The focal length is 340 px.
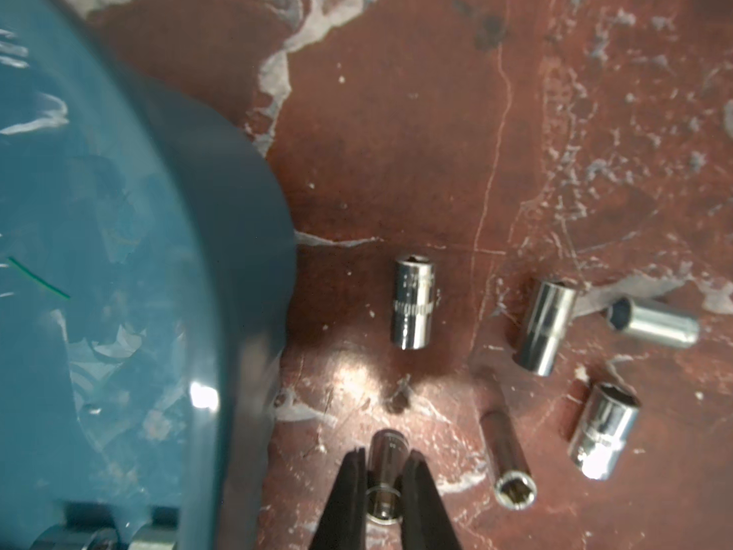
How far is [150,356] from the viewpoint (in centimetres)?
12.6

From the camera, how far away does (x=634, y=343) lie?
0.103m

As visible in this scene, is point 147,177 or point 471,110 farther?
point 471,110

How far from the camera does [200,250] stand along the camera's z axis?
0.138 feet

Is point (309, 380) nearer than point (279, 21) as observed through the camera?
No

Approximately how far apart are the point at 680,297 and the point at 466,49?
9.3cm

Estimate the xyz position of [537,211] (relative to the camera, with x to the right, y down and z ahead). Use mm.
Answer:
(50, -17, 97)

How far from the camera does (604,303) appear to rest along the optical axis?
0.101 m

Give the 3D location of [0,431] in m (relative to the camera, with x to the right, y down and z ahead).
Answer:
(-0.150, 0.060, 0.145)

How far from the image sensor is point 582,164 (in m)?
0.092

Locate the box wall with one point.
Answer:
(231, 271)

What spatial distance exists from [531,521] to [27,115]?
8.46 inches

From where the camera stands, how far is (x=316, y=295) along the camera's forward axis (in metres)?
0.114

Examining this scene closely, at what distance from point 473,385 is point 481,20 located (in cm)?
10.1

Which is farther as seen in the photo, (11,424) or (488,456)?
(11,424)

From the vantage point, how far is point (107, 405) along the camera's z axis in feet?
0.441

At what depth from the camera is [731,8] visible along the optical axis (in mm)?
79

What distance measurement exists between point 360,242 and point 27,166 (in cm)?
11.0
